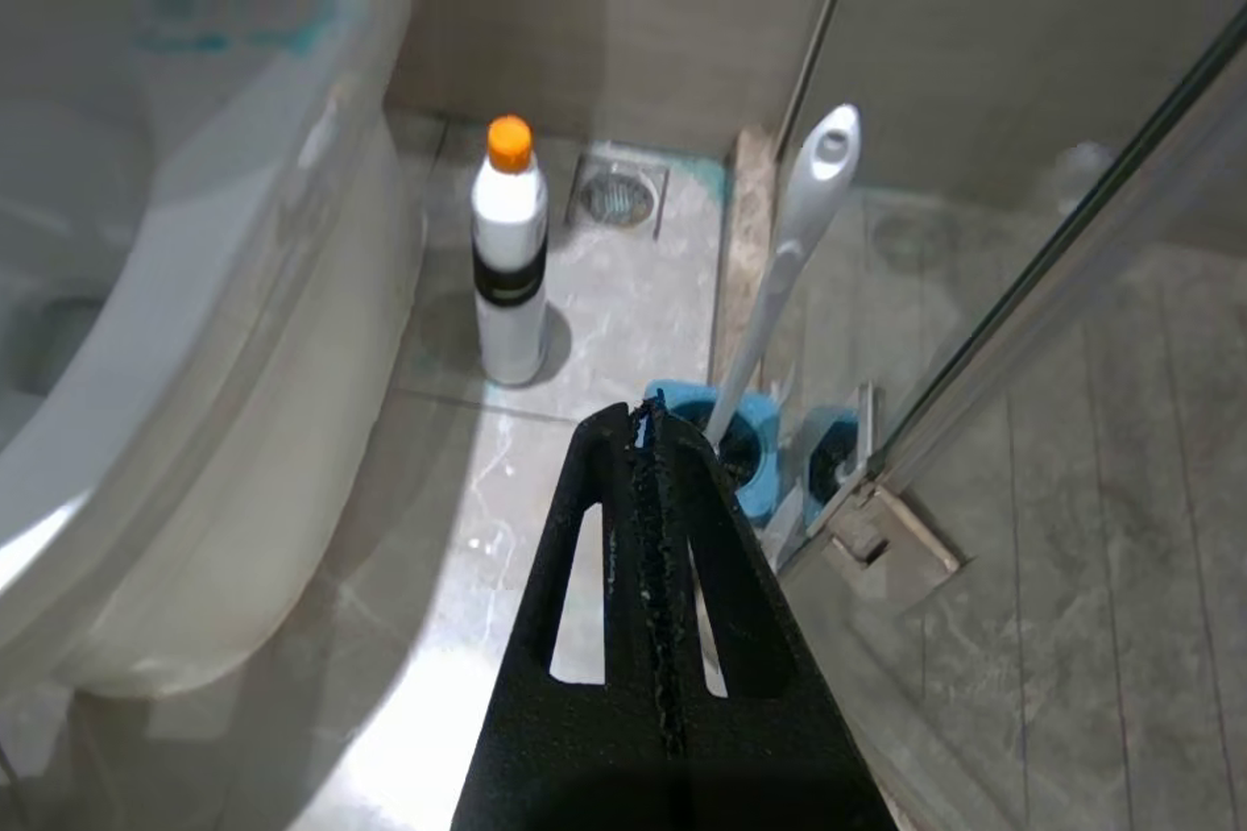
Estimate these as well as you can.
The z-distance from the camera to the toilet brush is 42.7 cm.
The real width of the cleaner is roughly 5.7 cm.
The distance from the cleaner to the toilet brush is 28.0 cm.
